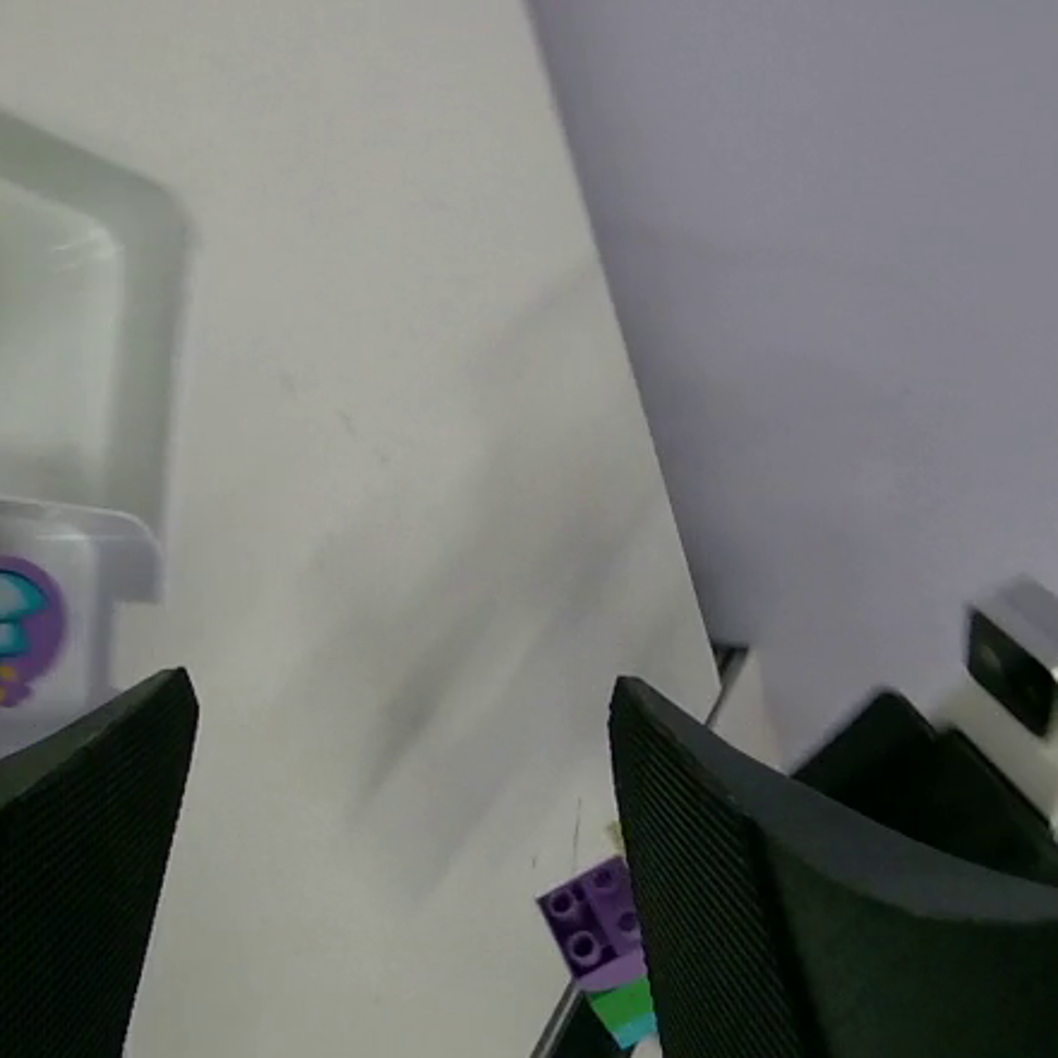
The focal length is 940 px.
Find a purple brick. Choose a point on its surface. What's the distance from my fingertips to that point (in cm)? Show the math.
Where the fingertips would meet: at (398, 688), depth: about 14.9 cm
Purple brick: at (591, 912), depth: about 29.3 cm
Forward = object depth - fingertip depth = 29.3 - 14.9 = 14.4 cm
Right of the fingertips: about 5.5 cm
Down from the fingertips: about 8.7 cm
Distance = sqrt(forward^2 + right^2 + down^2) = sqrt(14.4^2 + 5.5^2 + 8.7^2) = 17.7 cm
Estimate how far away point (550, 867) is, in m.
0.553
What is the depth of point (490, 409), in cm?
50.5
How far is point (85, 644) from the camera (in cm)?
31.7
